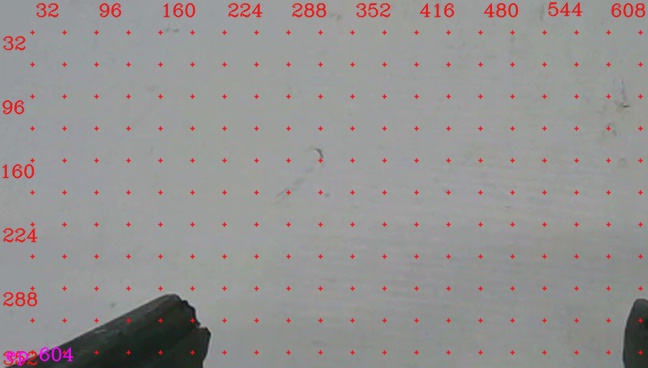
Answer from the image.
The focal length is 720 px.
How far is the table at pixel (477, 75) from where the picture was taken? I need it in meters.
0.232 m
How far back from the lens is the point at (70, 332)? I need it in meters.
0.207 m
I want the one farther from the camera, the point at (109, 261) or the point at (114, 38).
the point at (114, 38)
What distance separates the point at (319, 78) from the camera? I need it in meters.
0.241 m
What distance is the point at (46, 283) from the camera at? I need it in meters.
0.216 m
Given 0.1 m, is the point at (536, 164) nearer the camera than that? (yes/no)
no
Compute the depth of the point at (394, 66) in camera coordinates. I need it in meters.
0.238 m
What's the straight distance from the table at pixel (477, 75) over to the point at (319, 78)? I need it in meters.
0.052 m
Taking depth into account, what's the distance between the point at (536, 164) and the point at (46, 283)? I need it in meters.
0.147 m
